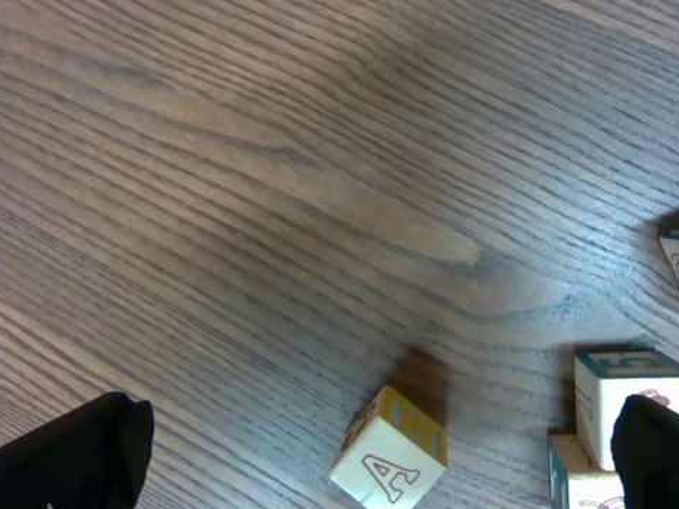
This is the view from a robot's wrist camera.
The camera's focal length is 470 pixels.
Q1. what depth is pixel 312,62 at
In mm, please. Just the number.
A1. 185

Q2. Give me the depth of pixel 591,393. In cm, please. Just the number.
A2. 15.1

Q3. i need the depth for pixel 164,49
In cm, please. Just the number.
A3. 19.7

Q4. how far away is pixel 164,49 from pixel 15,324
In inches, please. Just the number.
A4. 5.6

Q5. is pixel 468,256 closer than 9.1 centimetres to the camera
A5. nope

